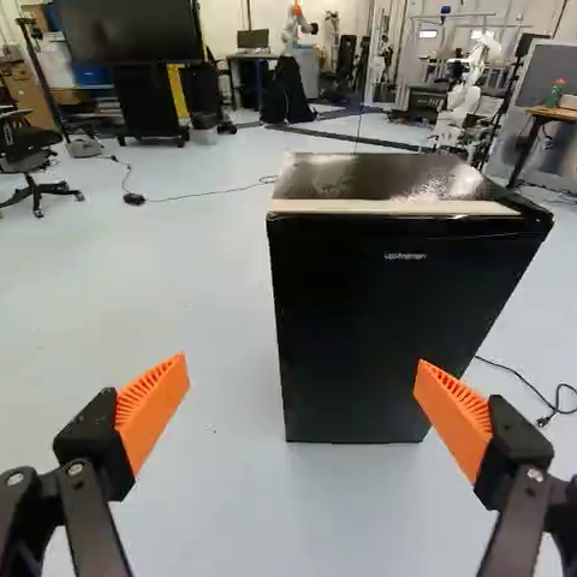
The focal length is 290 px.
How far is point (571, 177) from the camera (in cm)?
268.7
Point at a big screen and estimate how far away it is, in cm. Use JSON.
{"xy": [132, 36], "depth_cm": 279.4}
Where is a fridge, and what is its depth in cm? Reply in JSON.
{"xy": [390, 313], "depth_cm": 57.3}
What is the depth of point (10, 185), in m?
2.81
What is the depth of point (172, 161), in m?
3.40
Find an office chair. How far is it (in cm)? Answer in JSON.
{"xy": [29, 156], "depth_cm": 194.7}
